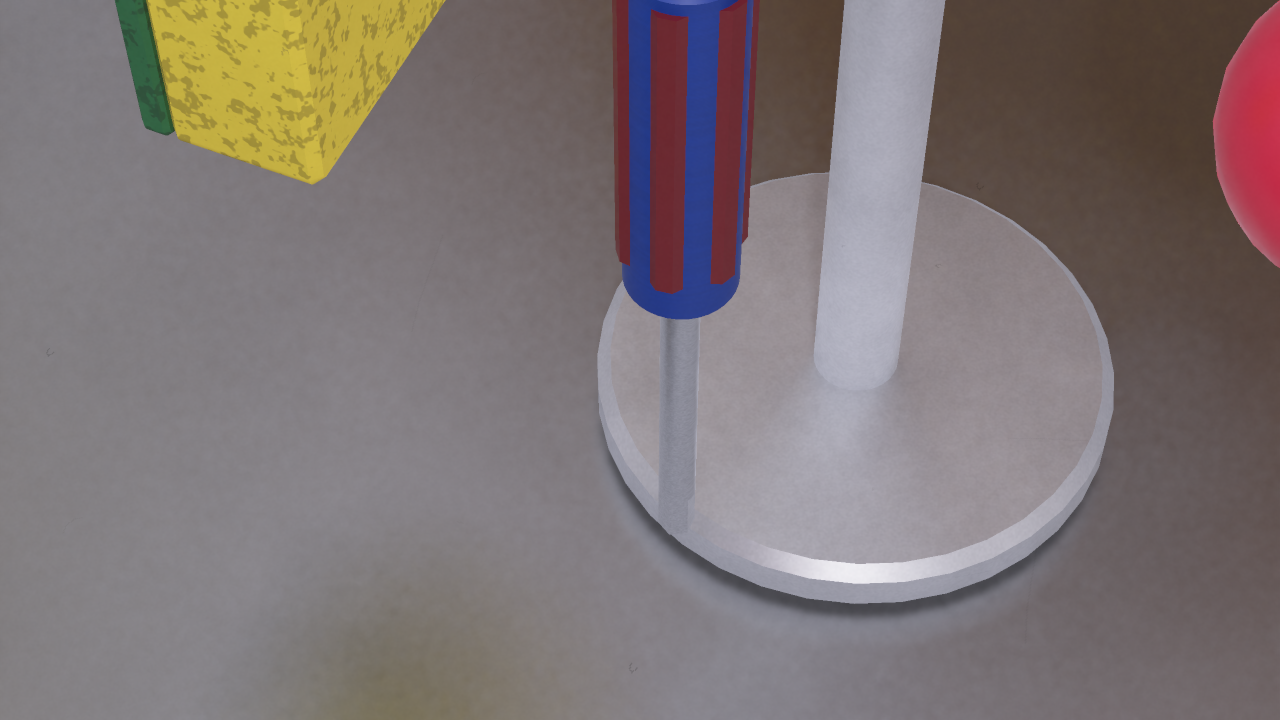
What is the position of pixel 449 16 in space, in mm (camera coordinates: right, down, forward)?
(-49, -89, 655)

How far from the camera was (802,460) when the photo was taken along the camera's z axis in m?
0.553

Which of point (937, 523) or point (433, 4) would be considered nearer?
point (433, 4)

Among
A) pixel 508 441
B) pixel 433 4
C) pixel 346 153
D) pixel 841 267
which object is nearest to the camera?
pixel 433 4

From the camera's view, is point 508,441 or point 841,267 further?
point 508,441

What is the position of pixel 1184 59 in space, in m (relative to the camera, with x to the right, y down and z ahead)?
(0.139, -0.077, 0.645)

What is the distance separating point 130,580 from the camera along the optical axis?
551 millimetres

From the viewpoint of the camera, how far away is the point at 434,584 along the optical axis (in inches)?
21.65

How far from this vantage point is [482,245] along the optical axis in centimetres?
60.8

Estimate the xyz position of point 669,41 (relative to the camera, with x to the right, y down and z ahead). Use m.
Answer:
(0.004, -0.041, 0.323)

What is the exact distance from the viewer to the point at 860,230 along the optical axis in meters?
0.521

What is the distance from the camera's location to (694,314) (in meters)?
0.368

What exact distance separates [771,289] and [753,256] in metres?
0.011

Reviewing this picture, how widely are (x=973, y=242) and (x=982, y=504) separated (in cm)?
7.4

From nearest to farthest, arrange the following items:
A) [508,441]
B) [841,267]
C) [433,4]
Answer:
[433,4], [841,267], [508,441]

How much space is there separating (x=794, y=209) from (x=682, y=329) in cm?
22.1

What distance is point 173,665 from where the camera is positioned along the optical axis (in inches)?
21.17

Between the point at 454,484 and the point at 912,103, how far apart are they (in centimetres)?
14.3

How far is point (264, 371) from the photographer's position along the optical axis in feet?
1.920

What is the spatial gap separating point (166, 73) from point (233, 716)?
5.81 inches

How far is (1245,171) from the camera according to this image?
1.342 ft

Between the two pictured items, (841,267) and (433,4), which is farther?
(841,267)
